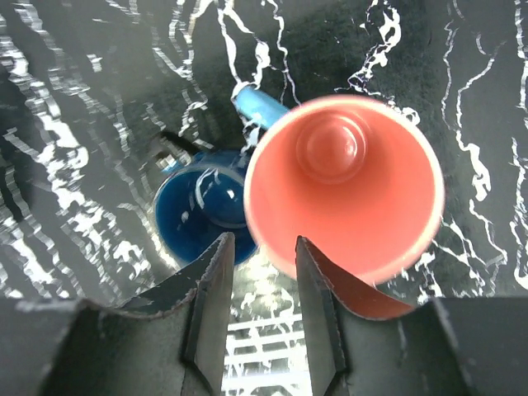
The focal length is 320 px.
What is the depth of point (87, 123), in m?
0.322
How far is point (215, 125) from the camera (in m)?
0.304
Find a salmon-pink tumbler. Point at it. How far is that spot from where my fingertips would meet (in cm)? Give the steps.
Where the fingertips would meet: at (263, 243), depth ≈ 14.9 cm
Salmon-pink tumbler: at (342, 186), depth ≈ 25.1 cm
Ahead = object depth − fingertip depth = 25.1 − 14.9 = 10.2 cm
Right of the fingertips ≈ 6.0 cm
Down from the fingertips ≈ -3.1 cm
Straight-line distance = √(ahead² + right² + down²) = √(10.2² + 6.0² + (-3.1)²) = 12.2 cm
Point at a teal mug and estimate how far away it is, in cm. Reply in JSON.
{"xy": [199, 214], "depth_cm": 31.1}
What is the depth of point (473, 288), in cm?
32.0
